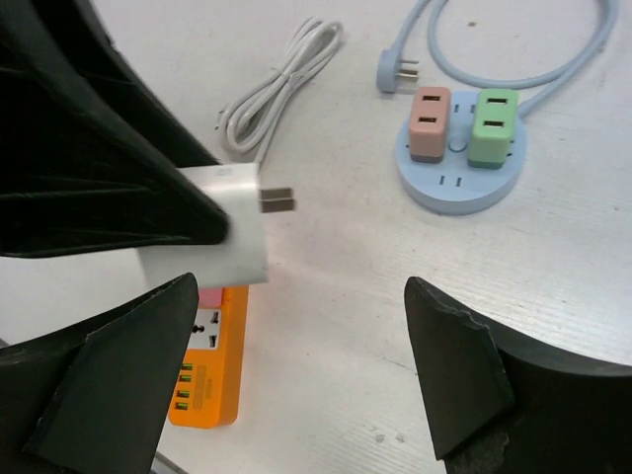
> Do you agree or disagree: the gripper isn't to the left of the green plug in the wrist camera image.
Disagree
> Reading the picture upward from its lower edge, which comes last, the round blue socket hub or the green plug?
The green plug
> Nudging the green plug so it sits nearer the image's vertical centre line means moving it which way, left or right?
Left
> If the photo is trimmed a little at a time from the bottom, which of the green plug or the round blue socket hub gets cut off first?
The round blue socket hub
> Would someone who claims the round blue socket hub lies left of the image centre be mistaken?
Yes
